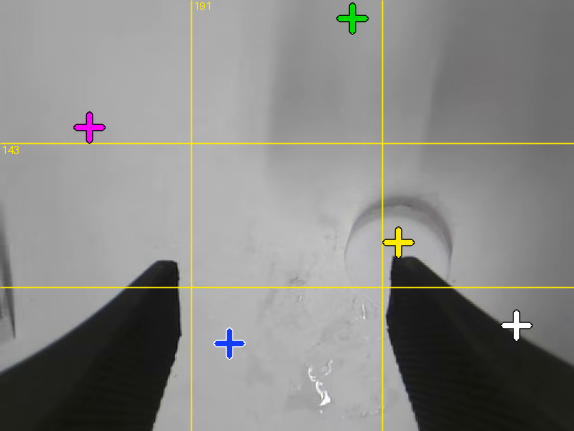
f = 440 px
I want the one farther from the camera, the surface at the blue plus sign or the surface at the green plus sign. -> surface at the blue plus sign
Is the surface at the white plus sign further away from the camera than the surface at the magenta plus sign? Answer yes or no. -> No.
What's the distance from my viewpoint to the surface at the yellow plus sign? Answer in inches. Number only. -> 6.9
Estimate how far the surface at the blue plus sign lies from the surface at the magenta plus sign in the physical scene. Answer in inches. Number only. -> 4.9
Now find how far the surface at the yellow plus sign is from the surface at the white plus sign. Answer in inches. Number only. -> 2.2
